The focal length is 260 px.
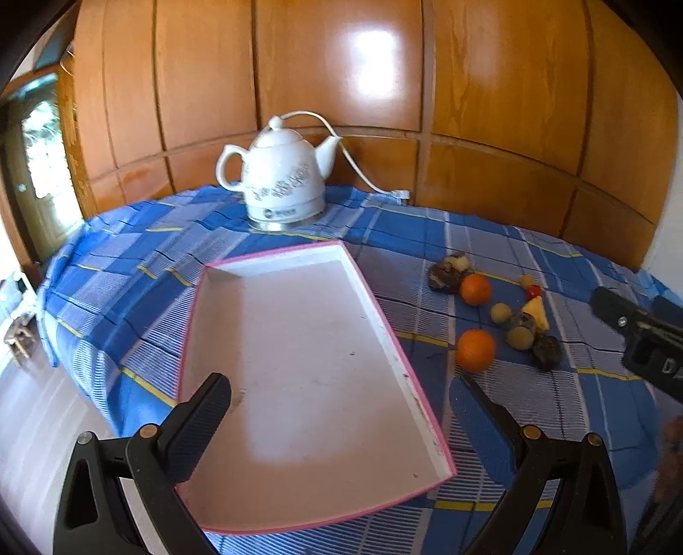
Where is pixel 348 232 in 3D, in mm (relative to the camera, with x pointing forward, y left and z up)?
(418, -15, 105)

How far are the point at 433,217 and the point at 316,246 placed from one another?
28.1cm

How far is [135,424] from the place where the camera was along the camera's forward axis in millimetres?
181

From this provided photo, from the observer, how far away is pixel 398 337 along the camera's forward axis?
0.259 meters

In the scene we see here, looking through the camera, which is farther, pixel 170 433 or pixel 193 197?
pixel 193 197

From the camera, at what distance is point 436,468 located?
154 millimetres

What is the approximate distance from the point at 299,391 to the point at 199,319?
141mm

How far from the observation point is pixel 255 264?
33.0cm

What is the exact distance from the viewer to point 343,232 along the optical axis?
1.367 feet

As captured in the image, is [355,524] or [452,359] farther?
[452,359]

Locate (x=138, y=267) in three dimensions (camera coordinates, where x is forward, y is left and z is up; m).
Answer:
(0.345, 0.339, 0.051)

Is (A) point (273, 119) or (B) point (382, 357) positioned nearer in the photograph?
(B) point (382, 357)

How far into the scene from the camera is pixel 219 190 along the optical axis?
0.642 metres

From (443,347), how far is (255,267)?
0.814 ft

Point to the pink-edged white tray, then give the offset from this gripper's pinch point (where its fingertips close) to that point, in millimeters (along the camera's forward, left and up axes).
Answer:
(299, 363), offset (103, 36, -25)

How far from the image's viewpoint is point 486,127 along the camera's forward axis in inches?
15.29

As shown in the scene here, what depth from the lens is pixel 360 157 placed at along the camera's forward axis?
20.53 inches

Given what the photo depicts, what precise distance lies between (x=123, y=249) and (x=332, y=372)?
1.877 feet
